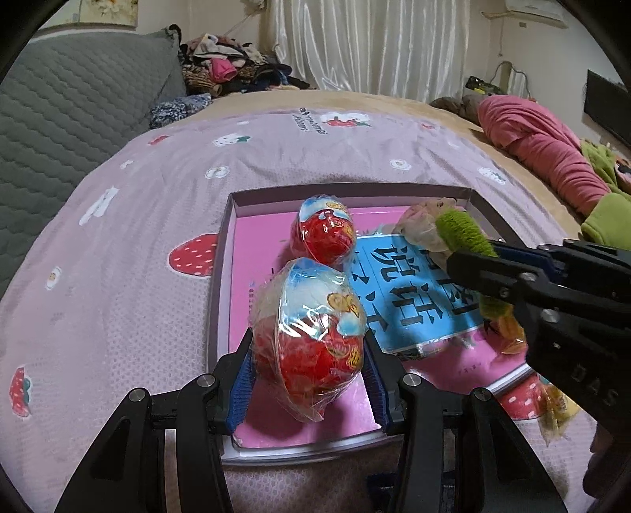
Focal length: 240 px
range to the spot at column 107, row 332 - 144 millimeters
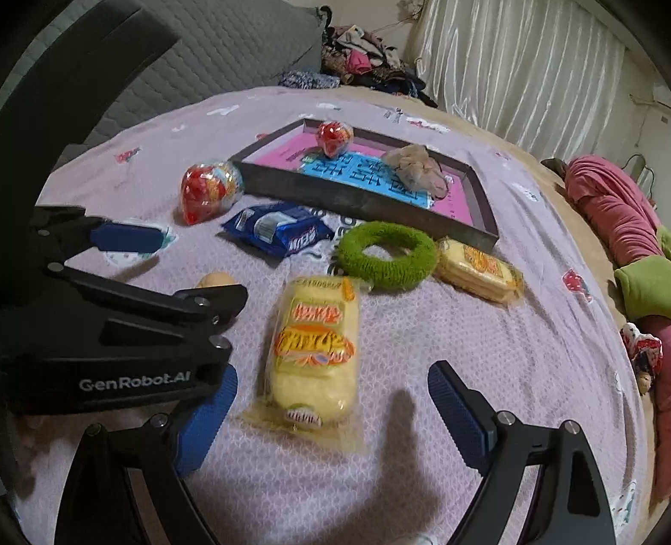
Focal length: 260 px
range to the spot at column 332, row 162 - 345 millimeters
